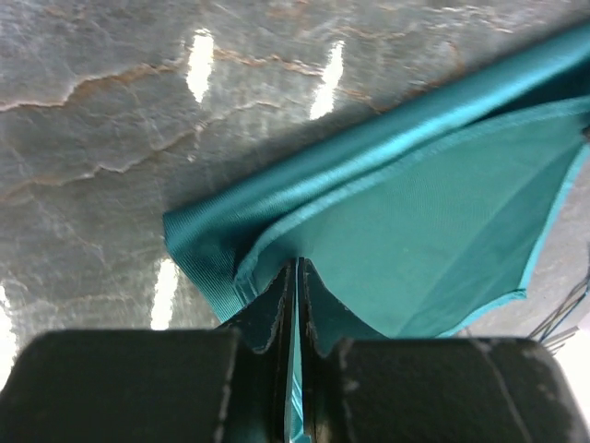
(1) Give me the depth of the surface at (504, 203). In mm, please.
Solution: 218 millimeters
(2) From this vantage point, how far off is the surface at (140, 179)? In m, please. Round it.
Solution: 0.10 meters
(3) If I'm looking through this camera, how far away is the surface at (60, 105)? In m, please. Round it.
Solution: 0.08 meters
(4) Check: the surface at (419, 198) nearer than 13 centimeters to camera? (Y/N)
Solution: N
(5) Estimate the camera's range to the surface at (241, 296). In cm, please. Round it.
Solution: 14 centimeters
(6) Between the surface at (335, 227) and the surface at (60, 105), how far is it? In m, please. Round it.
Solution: 0.10 meters
